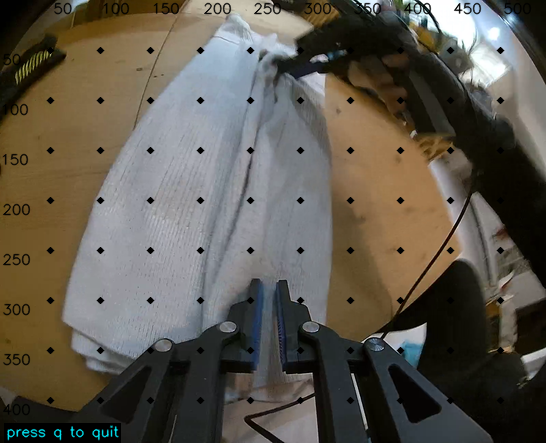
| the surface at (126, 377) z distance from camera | 4cm |
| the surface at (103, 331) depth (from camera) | 7cm |
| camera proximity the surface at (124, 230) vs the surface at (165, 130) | the surface at (124, 230) |
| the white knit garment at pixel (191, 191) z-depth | 12cm |
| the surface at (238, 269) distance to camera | 11cm |
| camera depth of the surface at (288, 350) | 7cm |
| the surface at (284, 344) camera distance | 7cm |
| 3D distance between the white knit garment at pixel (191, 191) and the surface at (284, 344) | 10cm |
